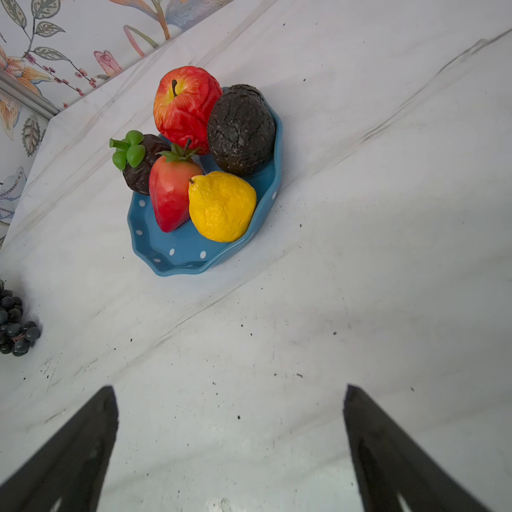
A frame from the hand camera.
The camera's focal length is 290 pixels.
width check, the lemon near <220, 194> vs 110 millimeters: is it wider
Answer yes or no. No
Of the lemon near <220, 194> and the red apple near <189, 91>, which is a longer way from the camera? My answer is the red apple.
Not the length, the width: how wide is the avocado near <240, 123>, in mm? That'd be about 56 millimeters.
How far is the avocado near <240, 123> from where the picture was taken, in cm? It's roughly 22.1 centimeters from the lens.
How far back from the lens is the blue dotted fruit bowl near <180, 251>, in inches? Maybe 11.5 inches.
